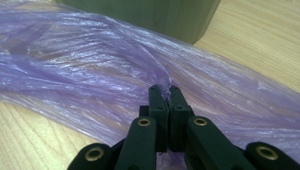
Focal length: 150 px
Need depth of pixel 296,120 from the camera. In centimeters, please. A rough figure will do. It's about 9 centimeters away.
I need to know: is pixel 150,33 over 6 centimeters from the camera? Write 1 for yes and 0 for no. 1
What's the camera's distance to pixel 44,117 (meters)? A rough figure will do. Pixel 44,117 sits about 0.11 meters away.
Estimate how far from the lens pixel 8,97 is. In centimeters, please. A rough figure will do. It's 10 centimeters away.
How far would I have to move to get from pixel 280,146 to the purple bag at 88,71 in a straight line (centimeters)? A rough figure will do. Roughly 13 centimeters in a straight line.
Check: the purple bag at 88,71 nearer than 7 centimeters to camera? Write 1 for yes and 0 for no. 0
